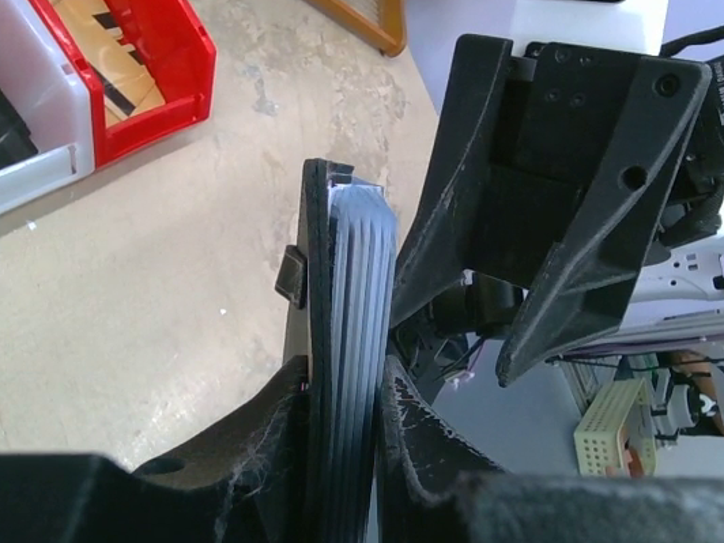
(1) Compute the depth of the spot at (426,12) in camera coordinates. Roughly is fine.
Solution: 82 centimeters
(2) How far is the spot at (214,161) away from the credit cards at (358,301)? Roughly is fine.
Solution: 43 centimeters
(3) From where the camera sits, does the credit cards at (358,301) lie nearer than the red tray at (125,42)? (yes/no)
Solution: yes
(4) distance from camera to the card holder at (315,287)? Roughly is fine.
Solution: 10 centimeters
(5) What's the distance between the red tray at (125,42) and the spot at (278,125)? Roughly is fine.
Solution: 17 centimeters
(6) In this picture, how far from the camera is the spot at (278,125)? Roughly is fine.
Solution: 57 centimeters
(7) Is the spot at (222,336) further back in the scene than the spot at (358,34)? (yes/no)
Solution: no
